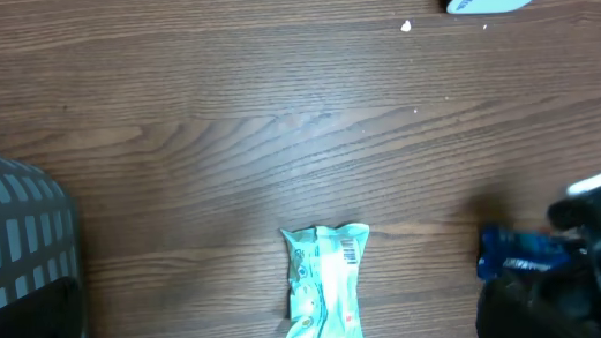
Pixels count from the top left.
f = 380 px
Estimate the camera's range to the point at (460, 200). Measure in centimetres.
40.8 cm

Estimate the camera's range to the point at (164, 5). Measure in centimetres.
35.9 cm

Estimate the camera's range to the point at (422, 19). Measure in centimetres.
40.3 cm

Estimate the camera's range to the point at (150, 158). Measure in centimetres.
35.6 cm

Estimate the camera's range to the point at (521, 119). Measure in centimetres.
42.1 cm

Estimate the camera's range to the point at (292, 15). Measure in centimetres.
38.0 cm

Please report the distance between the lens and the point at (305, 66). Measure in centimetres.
38.1 cm

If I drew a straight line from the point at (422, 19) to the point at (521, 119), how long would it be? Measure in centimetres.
15.4 cm

